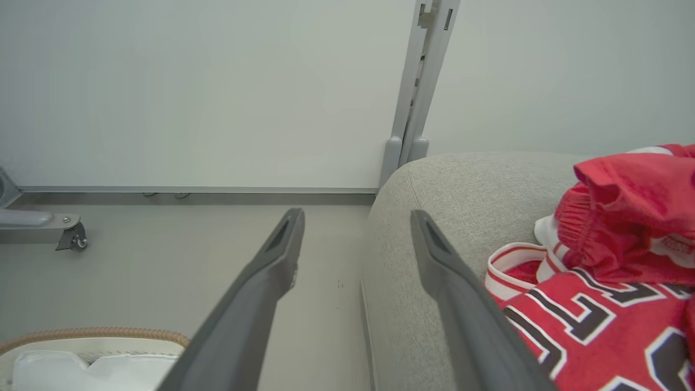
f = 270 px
Depth to the lettered jersey near <598, 325>, please.
[1] 20 centimetres
[2] 13 centimetres
[3] 30 centimetres
[4] 9 centimetres
Answer: [2] 13 centimetres
Depth to pixel <160, 270>, please.
[1] 57 centimetres
[2] 29 centimetres
Answer: [1] 57 centimetres
Depth to the plain red garment near <629, 217>, please.
[1] 13 centimetres
[2] 23 centimetres
[3] 7 centimetres
[4] 4 centimetres
Answer: [1] 13 centimetres
Depth to pixel <106, 316>, please.
[1] 100 centimetres
[2] 49 centimetres
Answer: [2] 49 centimetres
Depth to pixel <164, 74>, please.
[1] 36 centimetres
[2] 51 centimetres
[3] 72 centimetres
[4] 103 centimetres
Answer: [2] 51 centimetres
Depth to pixel <246, 92>, please.
[1] 104 centimetres
[2] 200 centimetres
[3] 54 centimetres
[4] 28 centimetres
Answer: [3] 54 centimetres
